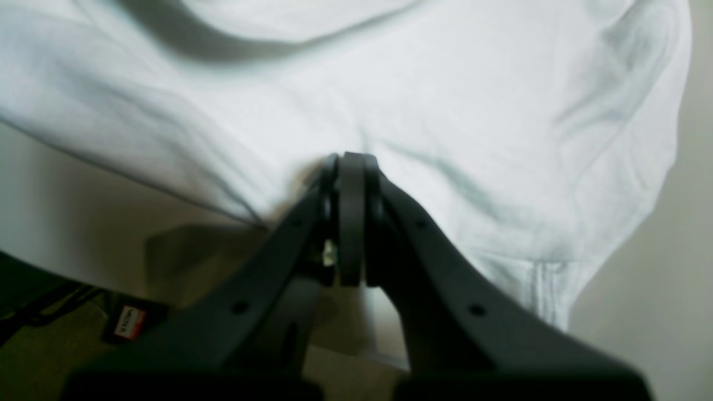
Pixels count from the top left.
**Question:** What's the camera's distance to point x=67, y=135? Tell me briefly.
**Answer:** Somewhere near 9.8 cm.

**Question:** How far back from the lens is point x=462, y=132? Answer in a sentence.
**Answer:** That's 12.9 cm.

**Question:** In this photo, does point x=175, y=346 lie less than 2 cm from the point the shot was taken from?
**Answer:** Nope.

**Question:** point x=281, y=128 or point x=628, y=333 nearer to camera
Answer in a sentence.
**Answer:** That would be point x=281, y=128.

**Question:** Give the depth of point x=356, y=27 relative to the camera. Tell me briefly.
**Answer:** 11.4 cm, roughly.

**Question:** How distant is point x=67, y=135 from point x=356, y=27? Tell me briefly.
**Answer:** Somewhere around 10.5 cm.

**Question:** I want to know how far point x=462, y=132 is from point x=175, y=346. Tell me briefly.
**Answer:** Close to 12.1 cm.

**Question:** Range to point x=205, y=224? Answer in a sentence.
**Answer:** I'd estimate 11.2 cm.

